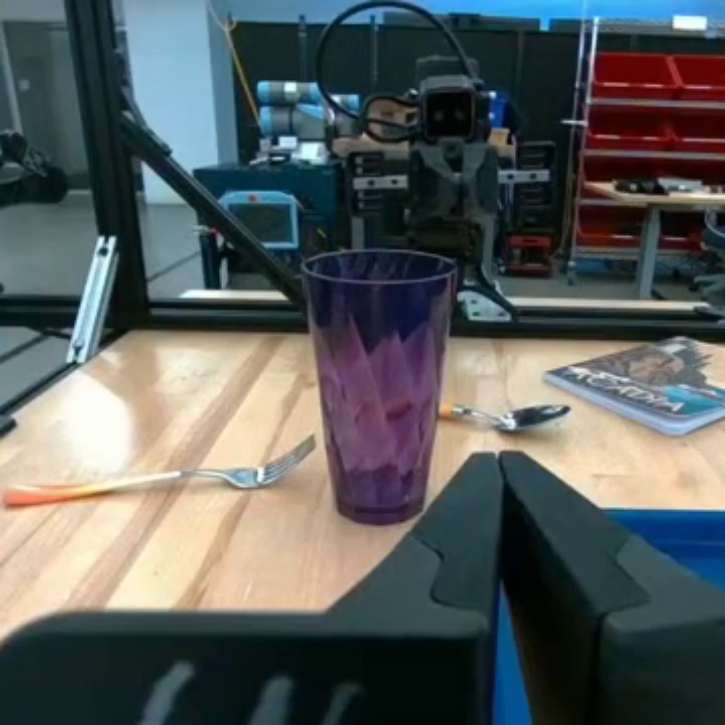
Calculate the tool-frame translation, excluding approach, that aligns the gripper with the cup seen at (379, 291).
3.7 centimetres to the left and 2.7 centimetres down

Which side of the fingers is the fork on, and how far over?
26.9 centimetres to the left

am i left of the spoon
yes

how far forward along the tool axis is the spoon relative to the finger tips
37.8 centimetres

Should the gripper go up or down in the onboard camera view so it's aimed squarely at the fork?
down

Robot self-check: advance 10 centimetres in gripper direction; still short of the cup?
yes

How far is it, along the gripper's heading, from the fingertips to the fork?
26.5 centimetres

